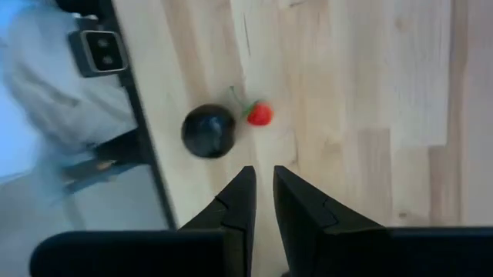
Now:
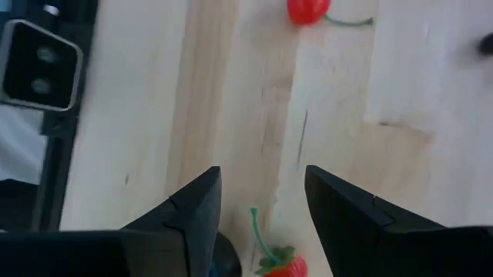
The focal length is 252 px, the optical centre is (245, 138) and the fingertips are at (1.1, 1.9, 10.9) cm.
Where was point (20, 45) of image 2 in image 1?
[91, 43]
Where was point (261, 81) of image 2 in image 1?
[212, 7]
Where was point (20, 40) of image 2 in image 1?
[90, 40]
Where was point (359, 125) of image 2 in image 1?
[277, 12]
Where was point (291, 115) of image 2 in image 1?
[235, 20]
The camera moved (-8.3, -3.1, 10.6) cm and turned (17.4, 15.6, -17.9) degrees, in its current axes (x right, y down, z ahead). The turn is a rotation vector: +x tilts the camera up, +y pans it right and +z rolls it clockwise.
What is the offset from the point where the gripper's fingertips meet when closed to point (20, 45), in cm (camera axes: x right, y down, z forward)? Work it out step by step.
Match in image 1: (91, 43)
Lens distortion: small
With the camera's turn undone = (91, 43) rotated by (-17.4, -15.6, 17.9) degrees = (33, 55)
Parallax in x = 33 - 20 = 13 px
Pixels from centre = 33 - 245 = -212 px
Depth = (focal length * move right - pixels from centre * move ahead) / parallax = (252 * (-8.3) - (-212) * 10.6) / 13 = (-2091.6 - (-2247.2)) / 13 = 155.6 / 13 = 12.0 cm
Right of the camera = (x - centre x) * depth / focal length = (20 - 245) * 12.0 / 252 = -10.7 cm
Down from the camera = (y - centre y) * depth / focal length = (45 - 138) * 12.0 / 252 = -4.4 cm
Offset = (right, down, depth) - fingertips = (-10.7, -4.4, 12.0) - (1.1, 1.9, 10.9) = (-11.8, -6.3, 1.1) cm
Would the fingertips close on that exact spot? no
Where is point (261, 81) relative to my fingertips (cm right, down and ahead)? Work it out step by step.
Match in image 1: (212, 7)
Lens distortion: small
With the camera's turn undone = (212, 7) rotated by (-17.4, -15.6, 17.9) degrees = (176, 75)
Parallax in x = 176 - 261 = -85 px
Pixels from centre = 176 - 245 = -69 px
Depth = (focal length * move right - pixels from centre * move ahead) / parallax = (252 * (-8.3) - (-69) * 10.6) / (-85) = (-2091.6 - (-731.4)) / (-85) = -1360.2 / (-85) = 16.0 cm
Right of the camera = (x - centre x) * depth / focal length = (261 - 245) * 16.0 / 252 = 1.0 cm
Down from the camera = (y - centre y) * depth / focal length = (81 - 138) * 16.0 / 252 = -3.6 cm
Offset = (right, down, depth) - fingertips = (1.0, -3.6, 16.0) - (1.1, 1.9, 10.9) = (-0.1, -5.5, 5.1) cm
Would the fingertips close on that exact spot? no
